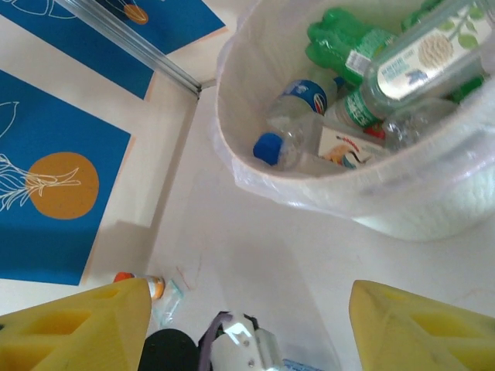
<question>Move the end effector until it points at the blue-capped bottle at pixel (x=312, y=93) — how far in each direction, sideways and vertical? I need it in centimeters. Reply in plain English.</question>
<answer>Centering the claw on the blue-capped bottle at pixel (x=312, y=93) means moving it 6.9 cm to the right and 1.2 cm up.</answer>
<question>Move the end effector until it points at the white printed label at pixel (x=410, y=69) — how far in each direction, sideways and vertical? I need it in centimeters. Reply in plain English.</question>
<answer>Centering the claw on the white printed label at pixel (x=410, y=69) means moving it 12.3 cm to the right and 4.8 cm up.</answer>
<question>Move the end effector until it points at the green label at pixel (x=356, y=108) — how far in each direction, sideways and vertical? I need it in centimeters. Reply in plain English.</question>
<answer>Centering the claw on the green label at pixel (x=356, y=108) means moving it 10.0 cm to the right and 0.9 cm up.</answer>
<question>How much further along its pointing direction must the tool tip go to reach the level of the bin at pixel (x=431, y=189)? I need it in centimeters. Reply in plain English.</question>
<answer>In the pointing direction, the distance still to close between the jaws and the bin is 12.6 cm.</answer>
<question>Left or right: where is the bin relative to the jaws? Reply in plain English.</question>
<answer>From the hand's current position, the bin is to the right.</answer>
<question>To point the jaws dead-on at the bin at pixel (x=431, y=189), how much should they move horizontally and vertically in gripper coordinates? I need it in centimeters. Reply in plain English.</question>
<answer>The in-plane displacement from the gripper axis to the bin at pixel (x=431, y=189) amounts to 13.2 cm to the right and 2.9 cm down.</answer>
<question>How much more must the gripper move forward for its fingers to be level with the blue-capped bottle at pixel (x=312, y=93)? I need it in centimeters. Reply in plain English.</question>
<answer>To be level with the blue-capped bottle at pixel (x=312, y=93), the gripper must still advance 28.0 cm.</answer>
